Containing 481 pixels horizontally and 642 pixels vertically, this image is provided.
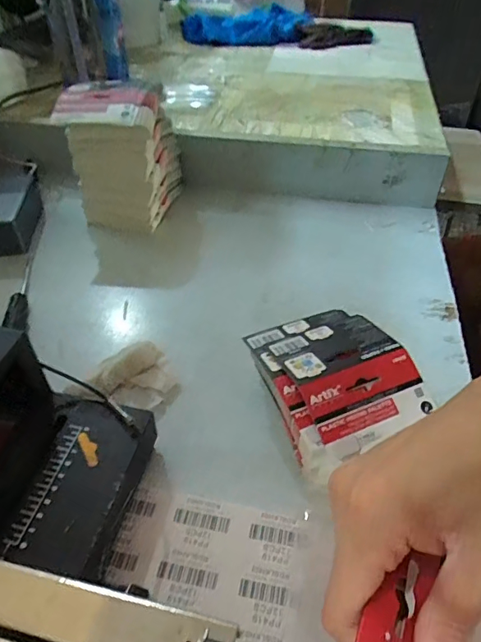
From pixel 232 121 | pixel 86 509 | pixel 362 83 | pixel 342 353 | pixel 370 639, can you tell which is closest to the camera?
pixel 370 639

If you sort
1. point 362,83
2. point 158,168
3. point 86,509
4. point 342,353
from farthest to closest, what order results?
point 362,83 → point 158,168 → point 342,353 → point 86,509

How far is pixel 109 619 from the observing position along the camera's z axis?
22.1 centimetres

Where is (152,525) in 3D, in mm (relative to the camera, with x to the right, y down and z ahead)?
(-68, 157, 362)

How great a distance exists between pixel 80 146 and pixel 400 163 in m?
0.428

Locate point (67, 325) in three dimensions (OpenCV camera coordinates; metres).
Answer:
(-0.191, 0.005, 0.519)

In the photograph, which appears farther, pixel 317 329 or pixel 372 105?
pixel 372 105

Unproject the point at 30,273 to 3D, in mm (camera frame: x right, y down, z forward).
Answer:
(-252, -57, 566)

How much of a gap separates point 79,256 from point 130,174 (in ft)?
0.404

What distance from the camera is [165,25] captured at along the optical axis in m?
1.050

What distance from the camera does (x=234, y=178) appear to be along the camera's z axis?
0.699 m

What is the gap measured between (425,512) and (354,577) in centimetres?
3.5

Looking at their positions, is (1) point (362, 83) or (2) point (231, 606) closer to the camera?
(2) point (231, 606)

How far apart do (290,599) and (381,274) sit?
0.381 m

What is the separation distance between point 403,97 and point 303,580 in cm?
79.4

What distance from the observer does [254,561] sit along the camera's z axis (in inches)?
13.52

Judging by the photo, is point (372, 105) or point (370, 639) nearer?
point (370, 639)

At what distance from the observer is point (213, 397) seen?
455 millimetres

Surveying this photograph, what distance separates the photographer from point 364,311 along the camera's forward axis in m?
0.543

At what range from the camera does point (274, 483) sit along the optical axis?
38.8cm

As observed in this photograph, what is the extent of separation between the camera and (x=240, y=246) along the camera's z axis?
61.3 cm

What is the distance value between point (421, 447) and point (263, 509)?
0.218 meters

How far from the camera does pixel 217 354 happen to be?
1.619 ft
